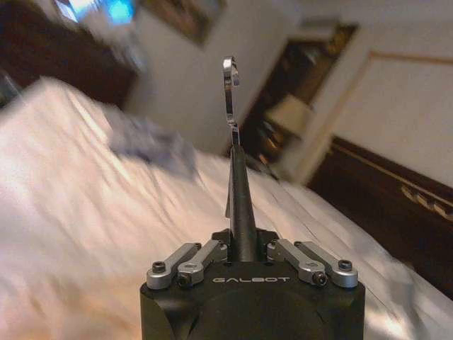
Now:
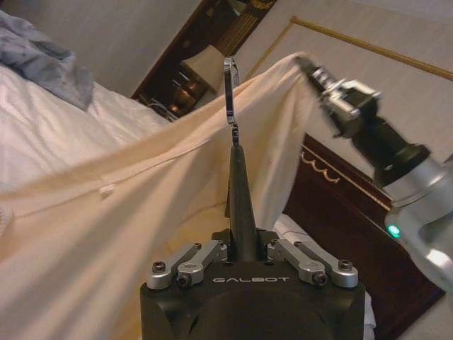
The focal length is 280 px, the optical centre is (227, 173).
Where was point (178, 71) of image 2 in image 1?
[261, 120]
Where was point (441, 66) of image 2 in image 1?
out of view
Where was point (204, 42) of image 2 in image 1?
[283, 92]
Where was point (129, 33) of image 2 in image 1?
[216, 99]
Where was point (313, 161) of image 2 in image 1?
[418, 197]
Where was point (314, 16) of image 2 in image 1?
[394, 46]
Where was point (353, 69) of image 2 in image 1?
[452, 89]
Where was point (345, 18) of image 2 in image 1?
[431, 39]
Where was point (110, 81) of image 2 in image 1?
[204, 141]
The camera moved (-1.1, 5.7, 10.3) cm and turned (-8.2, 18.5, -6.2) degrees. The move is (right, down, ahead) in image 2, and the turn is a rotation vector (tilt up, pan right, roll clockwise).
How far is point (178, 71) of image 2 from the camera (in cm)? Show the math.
Same point in image 1: (261, 120)
Lens distortion: small
Corrected for the turn = (261, 120) rotated by (8.2, -18.5, 6.2) degrees = (177, 75)
Disparity in y = 75 − 71 = 4 px, too small to triangulate
Depth ≈ 362.3 cm
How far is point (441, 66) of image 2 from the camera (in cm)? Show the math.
Same point in image 1: out of view, so can't triangulate
Depth ≈ 176.4 cm
